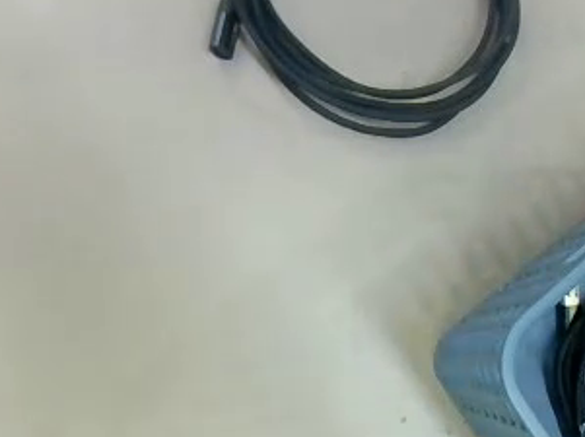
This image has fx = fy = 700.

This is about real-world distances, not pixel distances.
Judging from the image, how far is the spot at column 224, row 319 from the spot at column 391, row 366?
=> approximately 9.0 cm
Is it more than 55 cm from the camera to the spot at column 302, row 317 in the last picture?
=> no
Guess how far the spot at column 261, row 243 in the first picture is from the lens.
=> approximately 36.1 cm
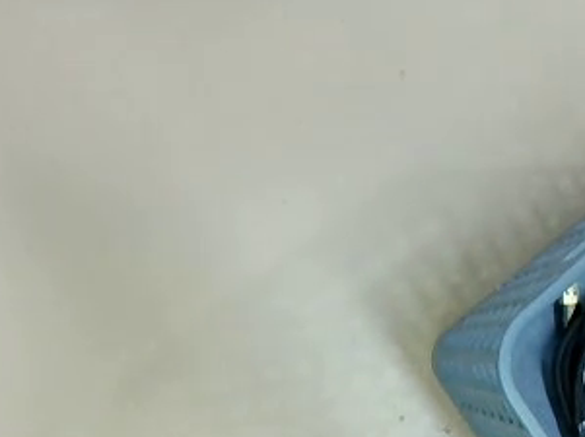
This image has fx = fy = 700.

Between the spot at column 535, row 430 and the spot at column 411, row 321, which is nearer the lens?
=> the spot at column 535, row 430
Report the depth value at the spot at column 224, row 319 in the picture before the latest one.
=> approximately 35.3 cm
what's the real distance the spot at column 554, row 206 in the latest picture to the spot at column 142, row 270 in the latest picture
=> approximately 22.8 cm
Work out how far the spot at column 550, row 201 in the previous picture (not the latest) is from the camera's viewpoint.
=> approximately 38.0 cm
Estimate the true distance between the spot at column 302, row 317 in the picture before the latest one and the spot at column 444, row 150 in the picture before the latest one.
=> approximately 12.0 cm
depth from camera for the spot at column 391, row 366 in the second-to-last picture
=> approximately 35.6 cm
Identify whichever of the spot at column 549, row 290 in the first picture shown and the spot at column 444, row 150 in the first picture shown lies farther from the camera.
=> the spot at column 444, row 150 in the first picture shown
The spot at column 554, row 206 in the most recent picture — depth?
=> approximately 37.9 cm
